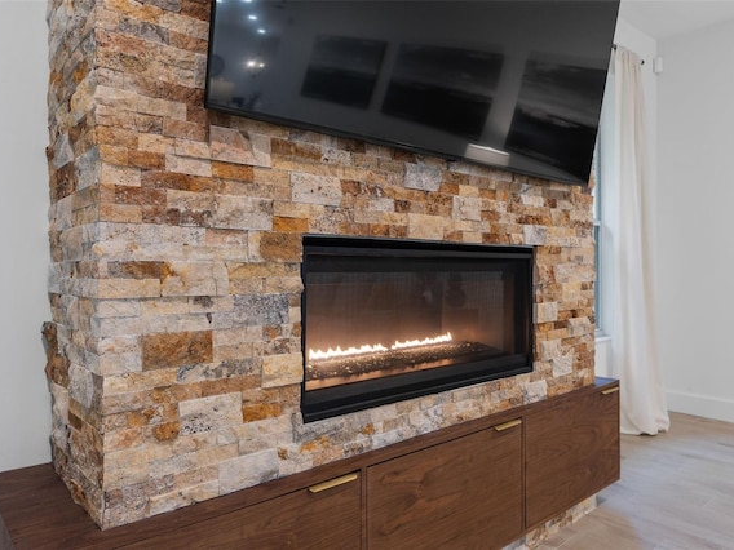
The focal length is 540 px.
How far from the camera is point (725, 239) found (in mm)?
3740

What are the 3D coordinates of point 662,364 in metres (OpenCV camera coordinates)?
(2.26, 0.69, 4.06)

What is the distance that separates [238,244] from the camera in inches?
52.2

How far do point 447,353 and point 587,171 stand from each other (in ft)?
3.44

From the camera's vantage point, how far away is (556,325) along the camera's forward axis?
228 cm

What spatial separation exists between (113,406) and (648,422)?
131 inches

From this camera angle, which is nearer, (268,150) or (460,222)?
(268,150)

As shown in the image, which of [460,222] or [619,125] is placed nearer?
[460,222]

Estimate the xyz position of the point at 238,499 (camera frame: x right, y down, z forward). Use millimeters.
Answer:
(-299, 523, 1273)

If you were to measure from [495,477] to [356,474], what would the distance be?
0.67 meters

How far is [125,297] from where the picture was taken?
3.83 ft

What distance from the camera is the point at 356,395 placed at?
5.31ft

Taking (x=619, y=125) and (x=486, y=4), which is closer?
(x=486, y=4)

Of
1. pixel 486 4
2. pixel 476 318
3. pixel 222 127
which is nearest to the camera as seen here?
pixel 222 127

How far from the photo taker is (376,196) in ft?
5.32

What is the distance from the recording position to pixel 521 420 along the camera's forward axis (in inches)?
79.0

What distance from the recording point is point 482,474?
1859 millimetres

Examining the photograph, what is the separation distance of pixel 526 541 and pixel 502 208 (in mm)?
1286

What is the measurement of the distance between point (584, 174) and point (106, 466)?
2073mm

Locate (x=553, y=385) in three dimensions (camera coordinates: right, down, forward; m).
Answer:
(0.79, 0.46, 2.25)

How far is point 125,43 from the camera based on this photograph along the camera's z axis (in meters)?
1.18

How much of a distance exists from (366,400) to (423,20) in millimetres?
1140

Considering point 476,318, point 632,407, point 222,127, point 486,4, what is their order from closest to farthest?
point 222,127 → point 486,4 → point 476,318 → point 632,407
